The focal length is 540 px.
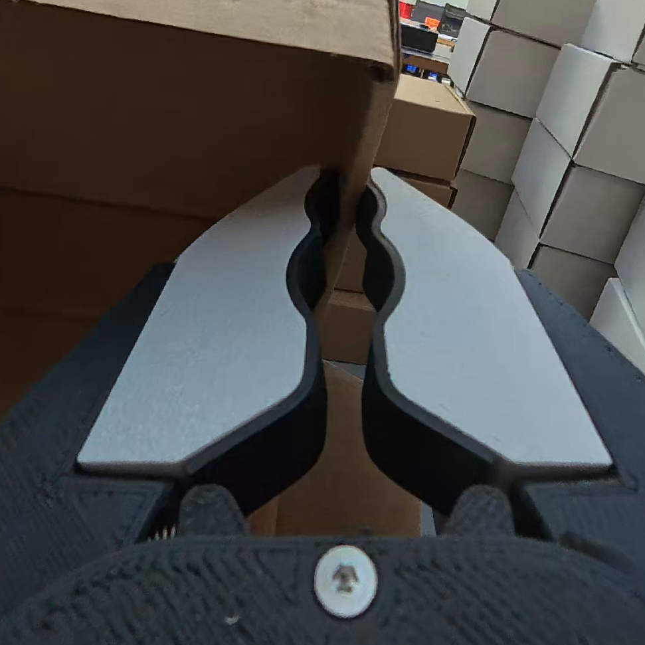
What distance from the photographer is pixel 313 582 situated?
0.190ft

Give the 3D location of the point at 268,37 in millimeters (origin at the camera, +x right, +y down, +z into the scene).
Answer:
(-9, -49, 84)

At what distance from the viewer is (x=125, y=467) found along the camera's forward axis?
71 millimetres

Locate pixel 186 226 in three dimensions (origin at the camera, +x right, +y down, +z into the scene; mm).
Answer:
(-49, -37, 192)

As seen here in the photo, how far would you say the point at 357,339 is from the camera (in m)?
0.351

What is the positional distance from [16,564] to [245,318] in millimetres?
39

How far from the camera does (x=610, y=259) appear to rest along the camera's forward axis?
0.308 meters

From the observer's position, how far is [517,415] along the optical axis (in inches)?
2.97

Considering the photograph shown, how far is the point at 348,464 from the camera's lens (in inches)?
9.51

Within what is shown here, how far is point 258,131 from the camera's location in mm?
151

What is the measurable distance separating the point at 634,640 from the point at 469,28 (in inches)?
17.67

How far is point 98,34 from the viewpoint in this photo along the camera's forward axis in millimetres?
127

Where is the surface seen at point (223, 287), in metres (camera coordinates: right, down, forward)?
(-0.016, -0.007, 0.092)

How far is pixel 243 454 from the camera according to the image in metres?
0.073
